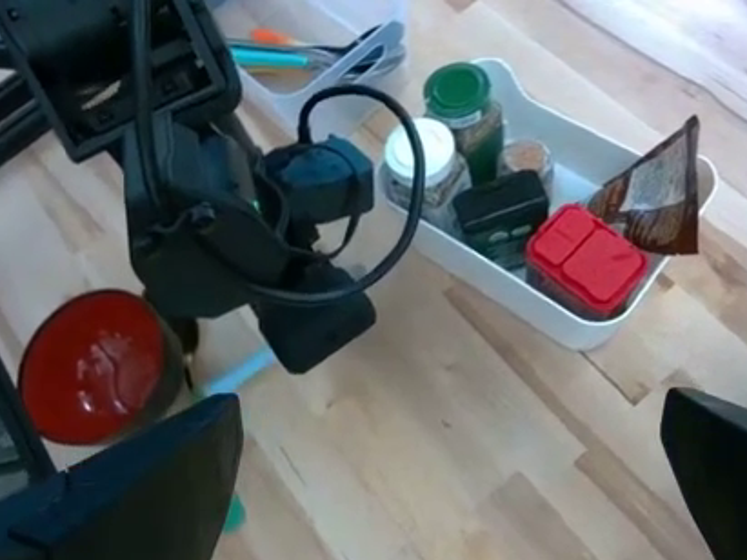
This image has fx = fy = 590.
Question: If the red bowl seen at (97, 364) were slid straight up to the top edge of the photo, would it still be in the left half?
A) yes
B) no
Answer: A

Question: If the wrist turned the camera toward the red bowl seen at (97, 364), would it be turning right or left?
A) right
B) left
Answer: B

